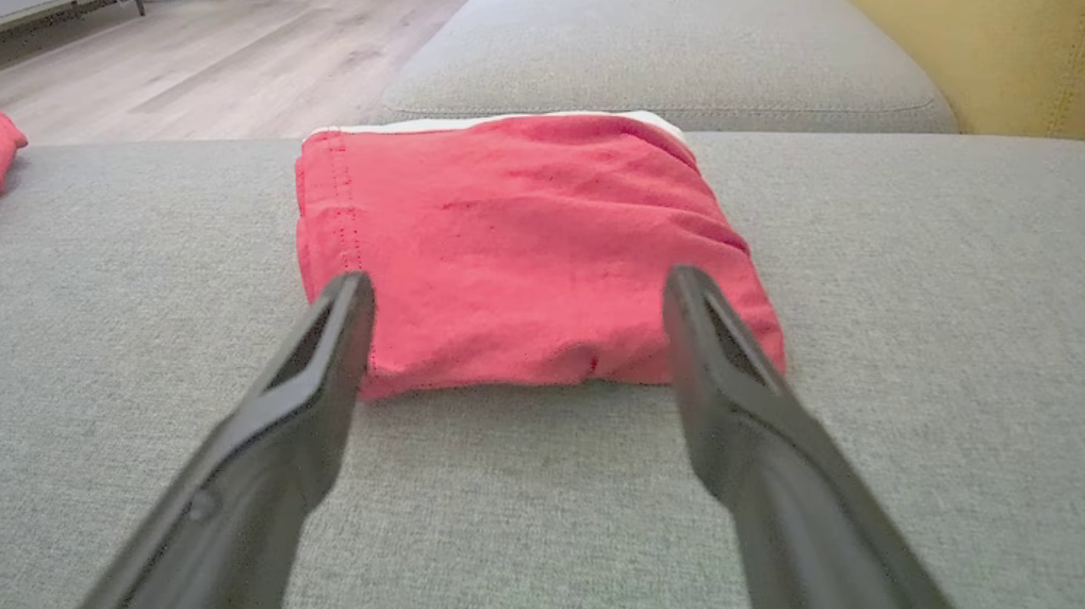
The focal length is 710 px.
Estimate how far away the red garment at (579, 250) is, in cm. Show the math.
Real span ~ 16.6 cm
Edge pixels: (300, 265), (745, 242)
Span in the image = sqrt((745 - 300)**2 + (265 - 242)**2) = 446 px
Distance = focal length * real span / span in the image = 710 * 16.6 / 446 = 26.4 cm
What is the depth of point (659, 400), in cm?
24.5
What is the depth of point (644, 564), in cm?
19.8
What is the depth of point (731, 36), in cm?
71.7
